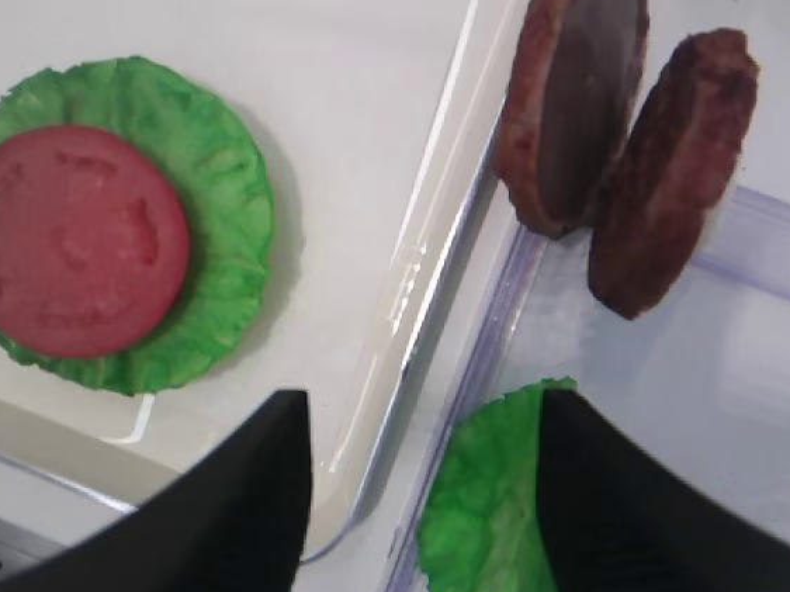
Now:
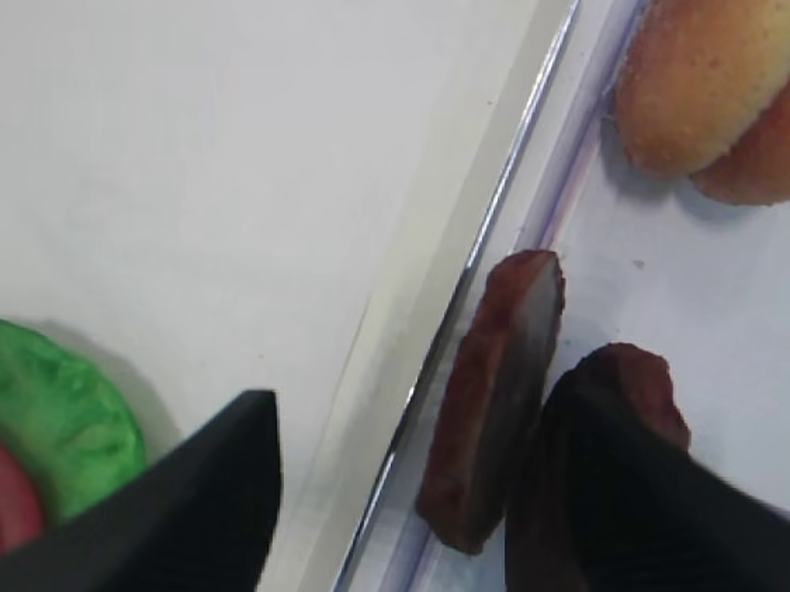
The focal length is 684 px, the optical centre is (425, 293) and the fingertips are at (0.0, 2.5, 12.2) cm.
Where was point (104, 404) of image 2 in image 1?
[229, 130]
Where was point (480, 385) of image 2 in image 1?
[547, 32]
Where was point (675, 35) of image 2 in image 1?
out of view
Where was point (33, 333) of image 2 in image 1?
[167, 71]
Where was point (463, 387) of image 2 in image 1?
[532, 38]
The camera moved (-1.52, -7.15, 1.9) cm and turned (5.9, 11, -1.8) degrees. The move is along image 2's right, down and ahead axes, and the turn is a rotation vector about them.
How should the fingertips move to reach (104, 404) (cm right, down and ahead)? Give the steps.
In image 1: (229, 130)
Lens distortion: small
Corrected for the turn = (229, 130) rotated by (-5.9, -11, 1.8) degrees = (87, 185)
Shift in y = 185 - 404 = -219 px
Pixels from centre = 185 - 293 = -108 px
Depth = (focal length × move down - pixels from centre × move ahead) / shift = (684 × (-7.15) - (-108) × 1.9) / (-219) = (-4890.6 - (-205.2)) / (-219) = -4685.4 / (-219) = 21.4 cm
Right of the camera ≈ -9.9 cm
Down from the camera ≈ 3.4 cm
From the fingertips = (right, down, depth) - fingertips = (-9.9, 3.4, 21.4) - (0.0, 2.5, 12.2) = (-9.9, 0.9, 9.2) cm
Between the fingers? no
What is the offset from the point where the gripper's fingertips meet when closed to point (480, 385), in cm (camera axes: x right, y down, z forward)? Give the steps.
In image 1: (547, 32)
Lens distortion: small
Corrected for the turn = (547, 32) rotated by (-5.9, -11, 1.8) degrees = (419, 115)
Shift in y = 115 - 385 = -270 px
Pixels from centre = 115 - 293 = -178 px
Depth = (focal length × move down - pixels from centre × move ahead) / shift = (684 × (-7.15) - (-178) × 1.9) / (-270) = (-4890.6 - (-338.2)) / (-270) = -4552.4 / (-270) = 16.9 cm
Right of the camera = (x - centre x) × depth / focal length = (480 - 425) × 16.9 / 684 = 1.4 cm
Down from the camera = (y - centre y) × depth / focal length = (385 - 293) × 16.9 / 684 = 2.3 cm
From the fingertips = (right, down, depth) - fingertips = (1.4, 2.3, 16.9) - (0.0, 2.5, 12.2) = (1.4, -0.2, 4.7) cm
Between the fingers? no
